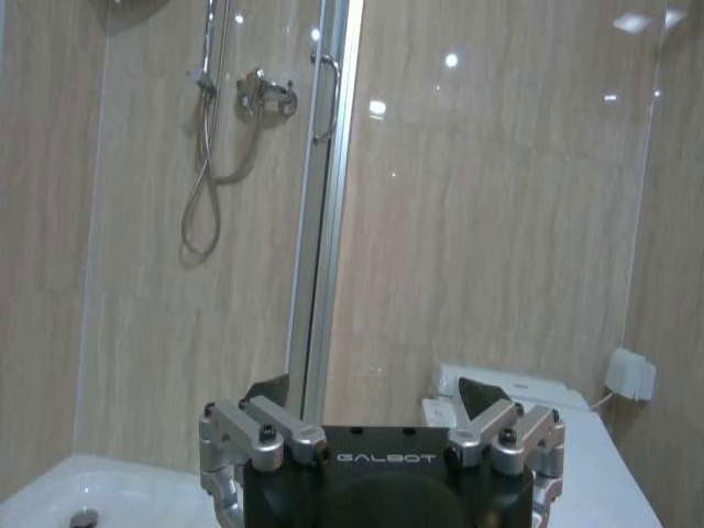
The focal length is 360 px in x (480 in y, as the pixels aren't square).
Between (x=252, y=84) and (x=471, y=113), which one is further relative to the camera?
(x=471, y=113)

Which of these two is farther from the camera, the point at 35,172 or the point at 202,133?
the point at 202,133

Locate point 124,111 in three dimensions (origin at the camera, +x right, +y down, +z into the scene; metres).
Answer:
(-0.787, -0.382, 1.203)

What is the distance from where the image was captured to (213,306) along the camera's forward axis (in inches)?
47.93

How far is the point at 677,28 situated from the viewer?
124.0cm

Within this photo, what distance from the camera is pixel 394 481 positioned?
0.388ft

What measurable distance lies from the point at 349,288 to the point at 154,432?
759mm

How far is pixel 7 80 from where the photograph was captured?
90.5cm

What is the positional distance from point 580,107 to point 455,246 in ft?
1.92

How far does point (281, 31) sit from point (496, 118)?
31.04 inches

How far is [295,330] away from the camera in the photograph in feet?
2.82

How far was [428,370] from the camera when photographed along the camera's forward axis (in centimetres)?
126.0

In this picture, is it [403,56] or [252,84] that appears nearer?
[252,84]

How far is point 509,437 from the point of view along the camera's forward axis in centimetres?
13.5

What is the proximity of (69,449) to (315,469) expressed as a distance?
1.47 metres

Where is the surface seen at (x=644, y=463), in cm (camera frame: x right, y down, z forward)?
(91.0, 48.1, 113.2)

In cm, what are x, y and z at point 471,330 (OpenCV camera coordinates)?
(40.1, 17.9, 126.6)

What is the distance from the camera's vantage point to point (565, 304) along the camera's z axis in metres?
1.27

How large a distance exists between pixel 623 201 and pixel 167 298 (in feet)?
5.31

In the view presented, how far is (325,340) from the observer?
1.22 metres

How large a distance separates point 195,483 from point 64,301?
1.968 ft
